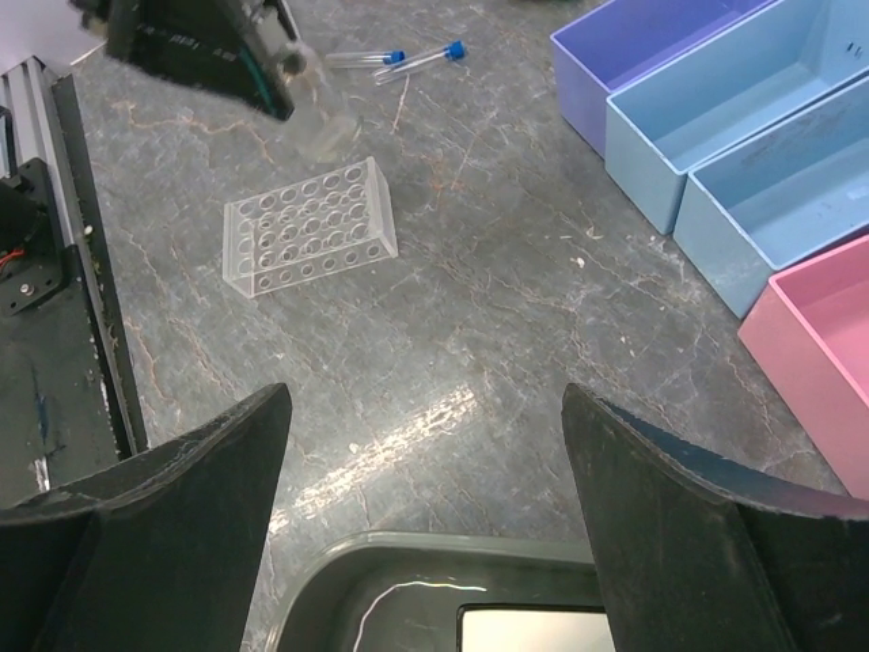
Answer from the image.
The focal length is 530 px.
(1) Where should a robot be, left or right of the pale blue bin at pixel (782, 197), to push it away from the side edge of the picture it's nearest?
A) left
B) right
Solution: B
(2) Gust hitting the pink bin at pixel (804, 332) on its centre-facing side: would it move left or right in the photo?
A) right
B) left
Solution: A
